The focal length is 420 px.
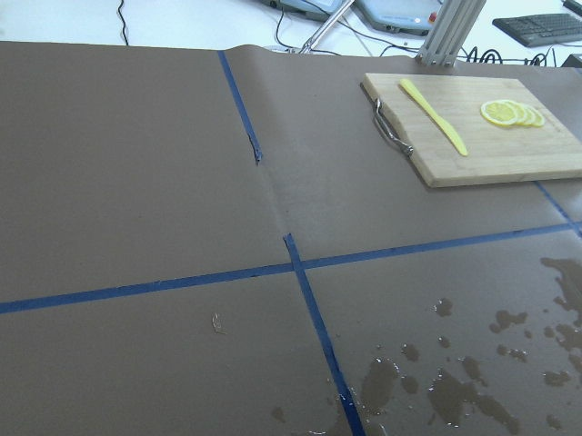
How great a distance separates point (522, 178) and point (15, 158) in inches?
23.03

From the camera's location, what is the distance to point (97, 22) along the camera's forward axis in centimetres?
75.4

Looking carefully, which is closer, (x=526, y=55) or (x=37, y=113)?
(x=37, y=113)

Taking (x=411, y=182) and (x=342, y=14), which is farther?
(x=342, y=14)

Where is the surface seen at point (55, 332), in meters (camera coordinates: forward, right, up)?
(0.315, -0.176, -0.084)

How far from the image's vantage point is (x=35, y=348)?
0.30 m

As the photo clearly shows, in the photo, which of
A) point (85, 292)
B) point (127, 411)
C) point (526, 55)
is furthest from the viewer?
point (526, 55)

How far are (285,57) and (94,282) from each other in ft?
1.40

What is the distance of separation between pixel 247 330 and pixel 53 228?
19.2 centimetres

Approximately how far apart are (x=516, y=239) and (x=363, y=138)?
8.49 inches

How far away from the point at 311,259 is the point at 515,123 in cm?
40.7

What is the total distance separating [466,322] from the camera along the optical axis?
0.40 meters

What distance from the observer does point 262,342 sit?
34.4 cm

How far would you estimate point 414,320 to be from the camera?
38.7 cm

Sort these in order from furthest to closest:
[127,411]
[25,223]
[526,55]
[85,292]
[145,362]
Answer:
[526,55]
[25,223]
[85,292]
[145,362]
[127,411]

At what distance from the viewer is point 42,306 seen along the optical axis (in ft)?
1.07

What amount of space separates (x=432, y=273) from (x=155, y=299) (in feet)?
0.87

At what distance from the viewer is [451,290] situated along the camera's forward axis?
0.42 meters

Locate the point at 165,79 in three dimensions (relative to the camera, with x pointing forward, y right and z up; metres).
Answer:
(0.530, -0.157, 0.177)

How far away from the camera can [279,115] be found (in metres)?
0.53

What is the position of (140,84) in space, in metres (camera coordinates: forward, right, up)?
(0.514, -0.183, 0.165)

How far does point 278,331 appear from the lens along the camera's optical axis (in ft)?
1.16

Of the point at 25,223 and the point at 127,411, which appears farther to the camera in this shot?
the point at 25,223
